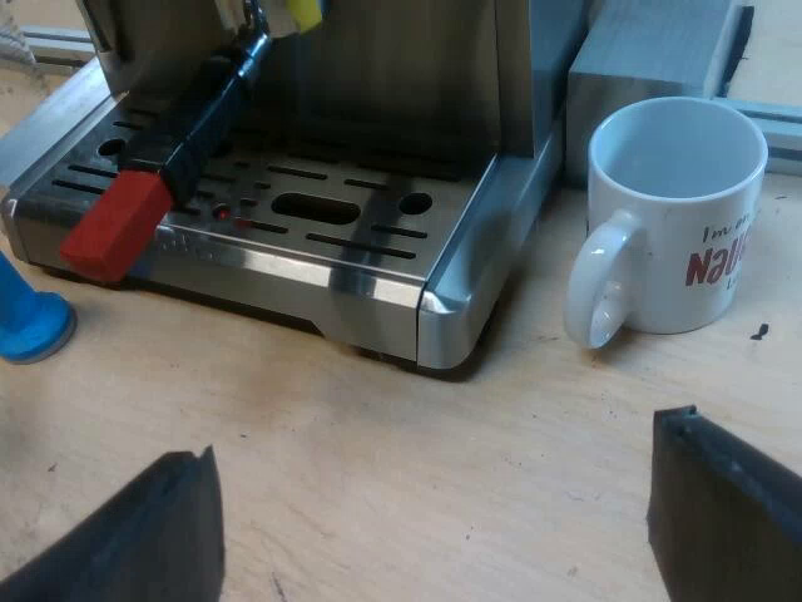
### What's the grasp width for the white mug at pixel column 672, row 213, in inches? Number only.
3.0

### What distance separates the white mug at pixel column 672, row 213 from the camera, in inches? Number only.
13.8

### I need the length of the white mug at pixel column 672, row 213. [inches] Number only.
4.8

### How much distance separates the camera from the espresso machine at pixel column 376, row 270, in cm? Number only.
39.8

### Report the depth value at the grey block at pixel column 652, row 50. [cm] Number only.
45.3

